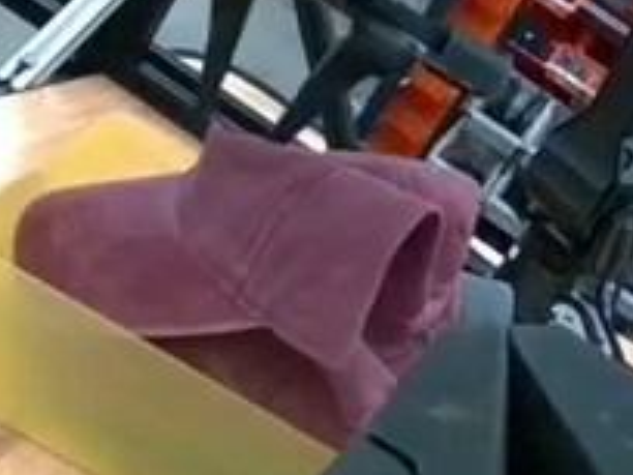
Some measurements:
distance between the surface at [485, 367] and the surface at [293, 172] (centimetres): 29.6
more distant: the surface at [563, 72] or the surface at [485, 367]: surface at [563, 72]
the surface at [293, 172] depth (centimetres): 37.9
the surface at [581, 473] range from camera (centimetres): 7.2
deeper object, the surface at [625, 7] vs the surface at [231, 445]: surface at [625, 7]
distance camera to the surface at [498, 141] (centimetres): 205.9
the surface at [563, 72] → the surface at [498, 141] length (centimetres): 20.4
real distance the surface at [231, 445] to the surface at [581, 473] (centimetres): 31.9
